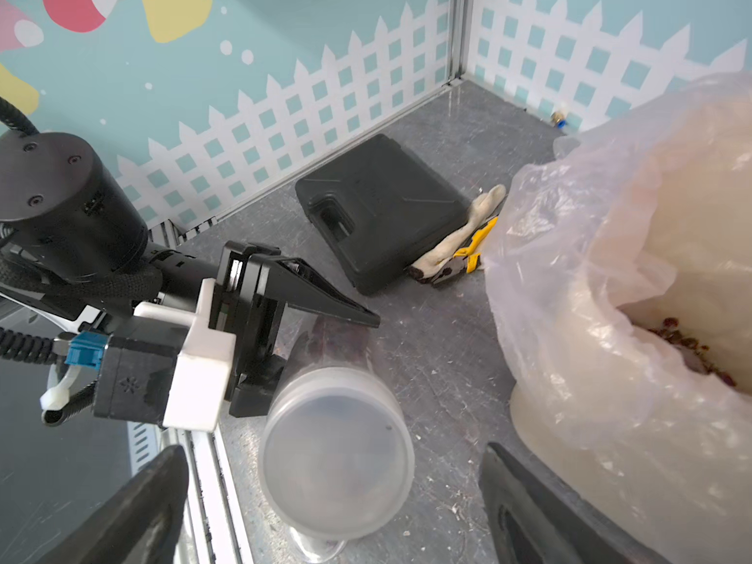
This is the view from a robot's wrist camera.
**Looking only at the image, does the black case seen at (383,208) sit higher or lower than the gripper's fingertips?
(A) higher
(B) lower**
(A) higher

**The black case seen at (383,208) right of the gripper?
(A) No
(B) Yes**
(B) Yes

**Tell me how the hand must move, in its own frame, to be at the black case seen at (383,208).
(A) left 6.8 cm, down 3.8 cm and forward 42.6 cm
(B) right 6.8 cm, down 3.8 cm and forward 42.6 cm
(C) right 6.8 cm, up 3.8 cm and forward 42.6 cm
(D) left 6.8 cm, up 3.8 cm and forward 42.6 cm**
(B) right 6.8 cm, down 3.8 cm and forward 42.6 cm

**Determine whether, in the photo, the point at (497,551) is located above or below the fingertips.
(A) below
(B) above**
(A) below

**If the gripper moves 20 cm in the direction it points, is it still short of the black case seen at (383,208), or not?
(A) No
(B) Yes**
(B) Yes

